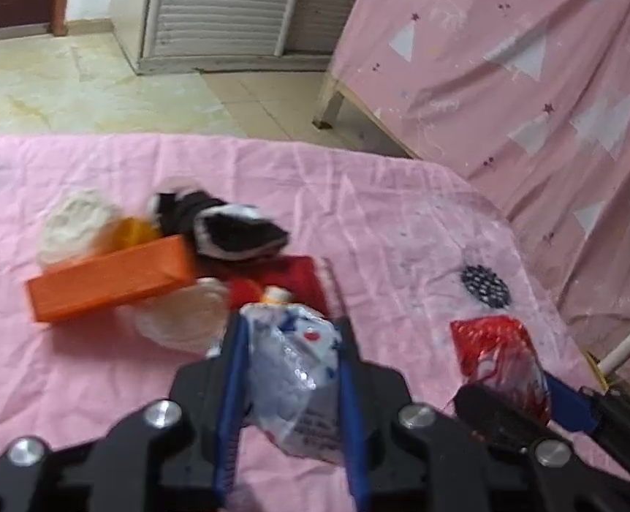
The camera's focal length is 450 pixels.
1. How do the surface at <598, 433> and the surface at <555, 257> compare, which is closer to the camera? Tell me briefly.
Should be the surface at <598, 433>.
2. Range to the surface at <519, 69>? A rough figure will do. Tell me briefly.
Its depth is about 4ft.
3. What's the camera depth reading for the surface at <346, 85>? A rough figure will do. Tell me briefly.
I'd say 6ft.
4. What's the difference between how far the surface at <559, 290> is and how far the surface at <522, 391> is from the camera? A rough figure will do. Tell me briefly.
by 3ft
